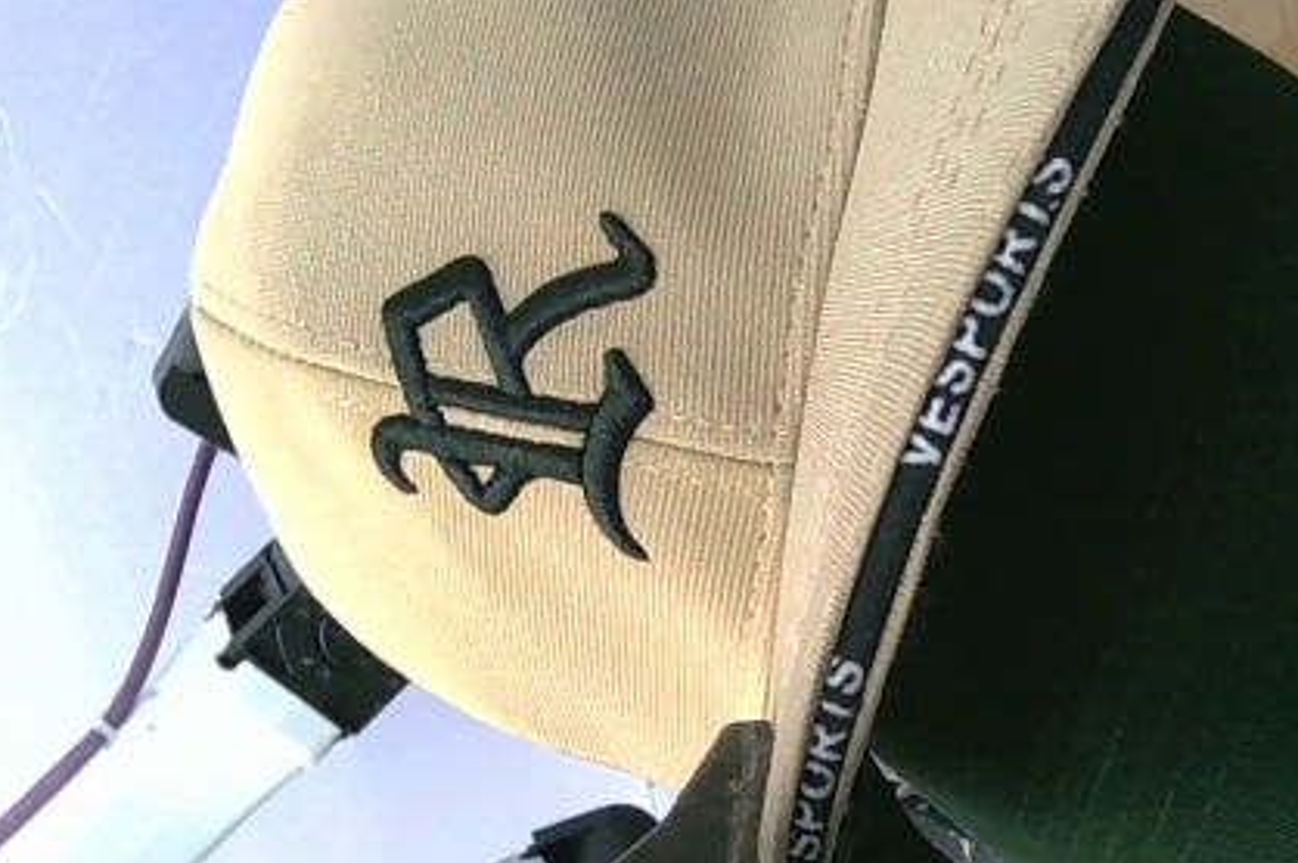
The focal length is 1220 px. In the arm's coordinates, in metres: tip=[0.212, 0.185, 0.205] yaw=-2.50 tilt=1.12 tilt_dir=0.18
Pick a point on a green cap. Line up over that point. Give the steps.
Green cap: at (1203, 501)
Going straight down, the gripper lands at: (962, 702)
Error right in the picture ≈ 0.012 m
Error up in the picture ≈ 0.027 m
Picture right, in the arm's axes = (cos(yaw), sin(yaw)) = (cos(-2.50), sin(-2.50)) = (-0.801, -0.598)
Picture up, in the arm's axes = (-sin(yaw), cos(yaw)) = (0.598, -0.801)
Move = error right × picture right + error up × picture up = 0.012 × (-0.801, -0.598) + 0.027 × (0.598, -0.801) = (0.007, -0.029) m
Goal = tip + move = (0.212, 0.185) + (0.007, -0.029) = (0.219, 0.156) m
Distance to move = √(0.007² + (-0.029)²) = 0.030 m
Already lined up (within 0.02 m)? 0.030 ≥ 0.02, so no
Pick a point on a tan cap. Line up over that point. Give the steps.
Tan cap: at (582, 253)
Going straight down, the gripper lands at: (962, 702)
Error right in the picture ≈ -0.035 m
Error up in the picture ≈ 0.056 m
Picture right, in the arm's axes = (cos(yaw), sin(yaw)) = (cos(-2.50), sin(-2.50)) = (-0.801, -0.598)
Picture up, in the arm's axes = (-sin(yaw), cos(yaw)) = (0.598, -0.801)
Move = error right × picture right + error up × picture up = -0.035 × (-0.801, -0.598) + 0.056 × (0.598, -0.801) = (0.062, -0.024) m
Goal = tip + move = (0.212, 0.185) + (0.062, -0.024) = (0.274, 0.161) m
Distance to move = √(0.062² + (-0.024)²) = 0.066 m
Already lined up (within 0.02 m)? 0.066 ≥ 0.02, so no
